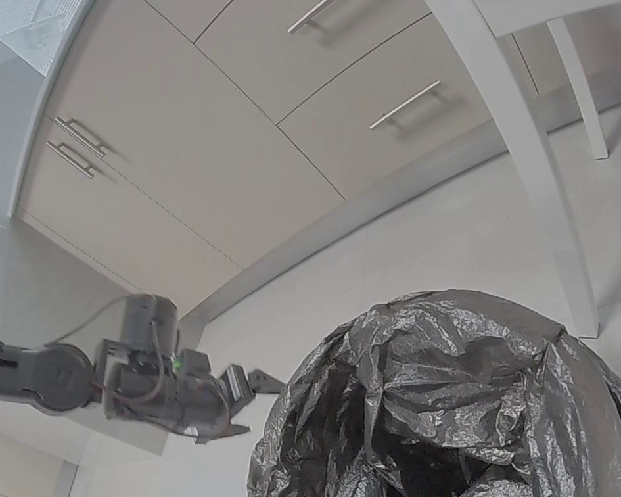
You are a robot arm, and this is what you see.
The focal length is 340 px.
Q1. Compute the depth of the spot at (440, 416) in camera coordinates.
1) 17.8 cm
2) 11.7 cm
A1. 1)

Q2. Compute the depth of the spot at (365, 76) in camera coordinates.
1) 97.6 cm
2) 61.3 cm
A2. 2)

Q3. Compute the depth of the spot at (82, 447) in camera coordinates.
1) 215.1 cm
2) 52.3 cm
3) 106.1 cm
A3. 3)

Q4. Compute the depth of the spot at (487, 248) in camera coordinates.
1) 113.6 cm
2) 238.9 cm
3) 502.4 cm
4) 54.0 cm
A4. 4)

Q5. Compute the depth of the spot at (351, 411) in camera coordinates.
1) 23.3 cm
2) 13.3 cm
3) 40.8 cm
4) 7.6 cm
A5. 1)

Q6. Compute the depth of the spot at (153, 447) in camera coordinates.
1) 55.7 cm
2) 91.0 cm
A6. 2)

